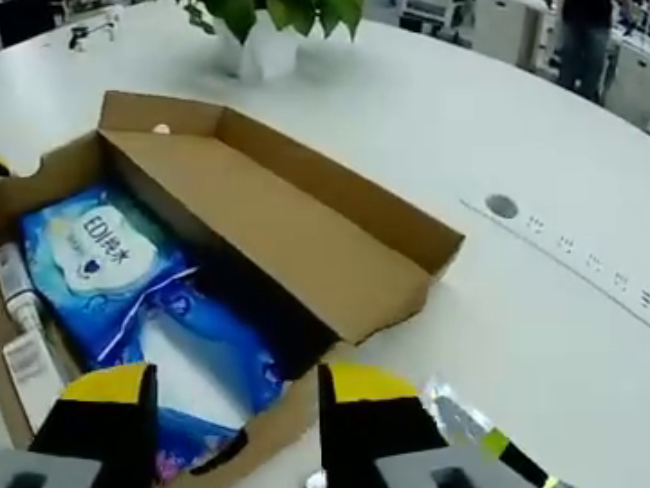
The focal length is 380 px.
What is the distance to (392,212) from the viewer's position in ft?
1.035

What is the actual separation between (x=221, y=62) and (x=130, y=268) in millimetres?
568

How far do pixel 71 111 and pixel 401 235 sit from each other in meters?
0.571

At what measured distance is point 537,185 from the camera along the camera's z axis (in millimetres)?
430

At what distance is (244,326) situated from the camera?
0.703 feet

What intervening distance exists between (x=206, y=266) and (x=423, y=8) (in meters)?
3.264

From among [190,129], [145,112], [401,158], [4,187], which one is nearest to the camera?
[4,187]

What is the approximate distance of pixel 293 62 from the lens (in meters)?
0.627

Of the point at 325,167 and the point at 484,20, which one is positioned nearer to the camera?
the point at 325,167

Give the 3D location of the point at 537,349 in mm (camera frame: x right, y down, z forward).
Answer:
(178, 89, 270)

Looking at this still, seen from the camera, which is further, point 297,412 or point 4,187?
point 4,187

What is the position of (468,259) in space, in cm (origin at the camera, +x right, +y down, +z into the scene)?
(13.4, 1.7, 33.6)

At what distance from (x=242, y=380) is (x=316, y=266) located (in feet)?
0.262

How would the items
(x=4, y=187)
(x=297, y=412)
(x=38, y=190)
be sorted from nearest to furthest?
(x=297, y=412), (x=4, y=187), (x=38, y=190)

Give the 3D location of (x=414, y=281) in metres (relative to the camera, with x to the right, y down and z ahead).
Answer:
(0.066, 0.027, 0.273)

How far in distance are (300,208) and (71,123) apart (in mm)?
435

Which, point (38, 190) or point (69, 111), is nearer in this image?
point (38, 190)

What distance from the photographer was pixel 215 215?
0.762 feet

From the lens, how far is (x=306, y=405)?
18.3cm

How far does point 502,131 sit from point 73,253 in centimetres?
57.5

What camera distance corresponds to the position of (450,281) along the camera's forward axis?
318 mm

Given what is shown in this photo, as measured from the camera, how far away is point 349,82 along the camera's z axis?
0.612 m

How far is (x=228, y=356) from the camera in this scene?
7.87 inches
